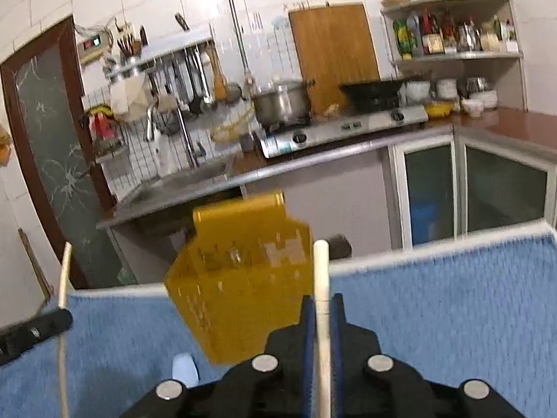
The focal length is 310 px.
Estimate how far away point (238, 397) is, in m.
0.060
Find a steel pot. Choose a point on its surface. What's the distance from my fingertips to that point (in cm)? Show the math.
Where the fingertips would meet: pixel (322, 307), depth ≈ 12.9 cm
Steel pot: pixel (284, 103), depth ≈ 119.2 cm
Forward = object depth − fingertip depth = 119.2 − 12.9 = 106.3 cm
Right of the fingertips ≈ -14.6 cm
Down from the fingertips ≈ -51.7 cm
Distance = √(forward² + right² + down²) = √(106.3² + (-14.6)² + (-51.7)²) = 119.1 cm
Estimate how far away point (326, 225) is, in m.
1.298
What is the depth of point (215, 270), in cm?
35.5
